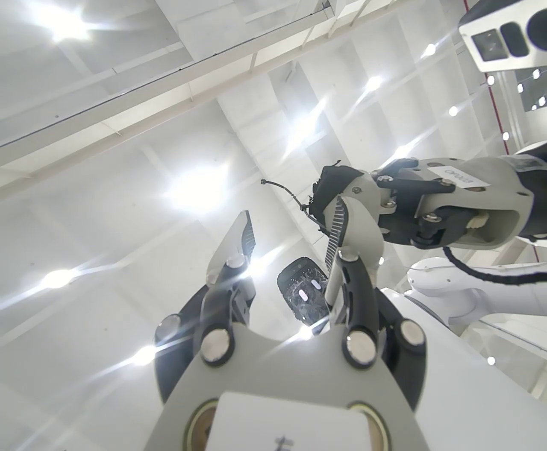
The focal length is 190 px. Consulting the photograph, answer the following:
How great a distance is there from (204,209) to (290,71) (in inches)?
90.98

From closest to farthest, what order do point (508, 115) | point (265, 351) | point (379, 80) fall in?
1. point (265, 351)
2. point (379, 80)
3. point (508, 115)

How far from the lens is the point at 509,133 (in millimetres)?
4319

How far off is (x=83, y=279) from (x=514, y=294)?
3224 mm

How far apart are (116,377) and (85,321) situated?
749mm

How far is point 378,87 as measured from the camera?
3.092 m

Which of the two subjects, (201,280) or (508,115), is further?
(508,115)

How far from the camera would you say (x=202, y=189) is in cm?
240.9

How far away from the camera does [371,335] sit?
0.066 m

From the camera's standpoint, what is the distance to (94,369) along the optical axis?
7.065 ft

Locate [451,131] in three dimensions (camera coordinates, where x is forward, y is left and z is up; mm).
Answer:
(3726, -3158, 1553)

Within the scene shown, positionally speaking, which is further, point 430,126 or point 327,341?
point 430,126

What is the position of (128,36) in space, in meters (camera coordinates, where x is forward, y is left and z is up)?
(2.130, 1.814, 1.965)

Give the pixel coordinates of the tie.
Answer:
[285, 188]

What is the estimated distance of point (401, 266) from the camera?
380.6 cm

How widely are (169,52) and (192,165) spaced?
49.99 inches

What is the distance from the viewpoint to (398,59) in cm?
323.6

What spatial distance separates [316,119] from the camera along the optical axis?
112.29 inches
